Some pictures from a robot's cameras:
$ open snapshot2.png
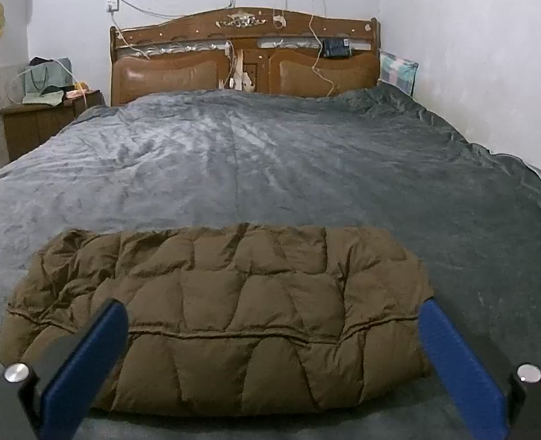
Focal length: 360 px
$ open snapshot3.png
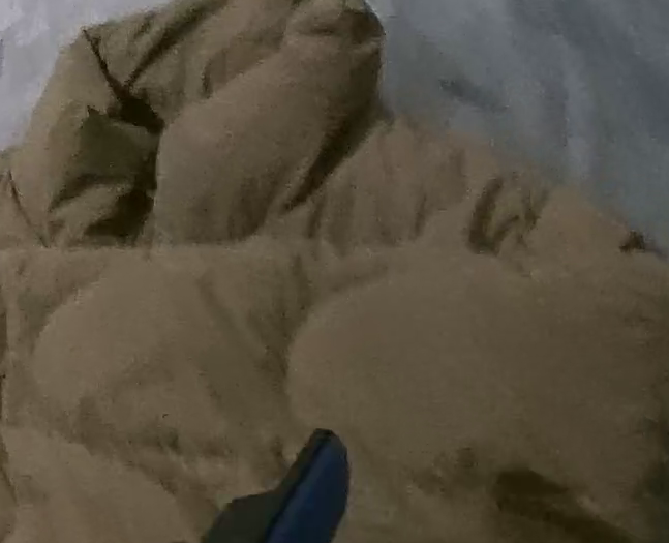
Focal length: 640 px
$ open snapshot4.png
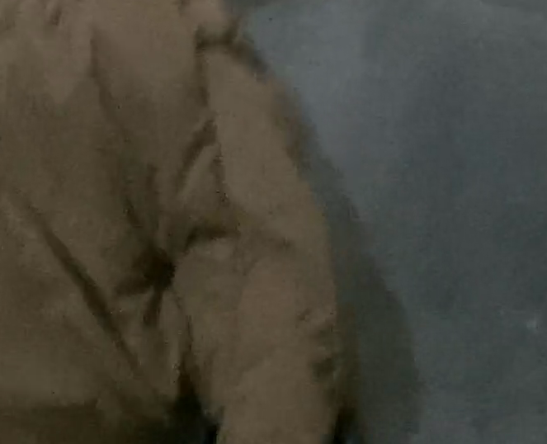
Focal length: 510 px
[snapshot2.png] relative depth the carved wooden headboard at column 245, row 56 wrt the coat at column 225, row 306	168 centimetres
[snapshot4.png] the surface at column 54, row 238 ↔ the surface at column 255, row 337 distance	7 centimetres
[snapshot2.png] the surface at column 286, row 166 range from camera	102 centimetres
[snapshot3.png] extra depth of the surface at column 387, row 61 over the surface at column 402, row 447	16 centimetres
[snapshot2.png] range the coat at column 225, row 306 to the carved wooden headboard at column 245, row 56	201 centimetres
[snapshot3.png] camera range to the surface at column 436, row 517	17 centimetres
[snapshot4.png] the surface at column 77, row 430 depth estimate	11 centimetres
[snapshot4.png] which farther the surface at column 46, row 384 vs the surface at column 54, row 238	the surface at column 54, row 238
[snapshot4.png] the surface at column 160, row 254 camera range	14 centimetres
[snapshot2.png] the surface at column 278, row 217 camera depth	74 centimetres
